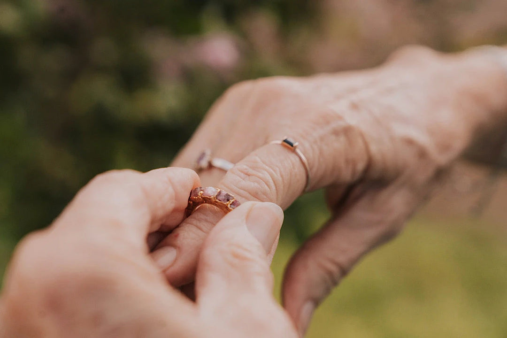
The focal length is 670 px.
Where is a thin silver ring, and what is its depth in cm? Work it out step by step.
Position in the image: (298, 153)
Edges: (284, 137), (309, 188)
Span in the image = sqrt((309 - 284)**2 + (188 - 137)**2) = 57 px
Real span ~ 1.8 cm
Depth = focal length * real span / span in the image = 670 * 1.8 / 57 = 21.2 cm
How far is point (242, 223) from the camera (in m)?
0.169
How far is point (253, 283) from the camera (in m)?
0.152
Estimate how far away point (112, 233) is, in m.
0.145
